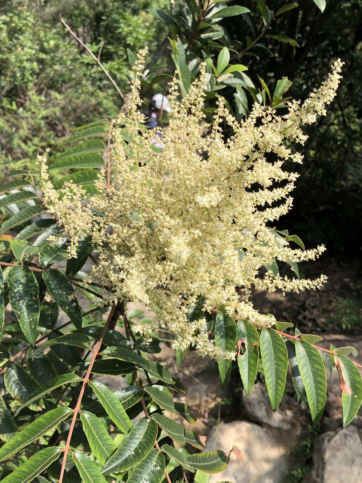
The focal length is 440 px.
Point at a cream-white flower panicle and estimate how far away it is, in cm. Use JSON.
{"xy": [195, 210], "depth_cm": 41.1}
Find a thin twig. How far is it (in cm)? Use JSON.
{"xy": [93, 56], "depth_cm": 61.3}
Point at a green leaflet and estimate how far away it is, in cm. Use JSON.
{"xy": [313, 377], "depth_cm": 42.4}
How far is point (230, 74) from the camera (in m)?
0.647
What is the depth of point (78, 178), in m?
0.541
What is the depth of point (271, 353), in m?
0.431
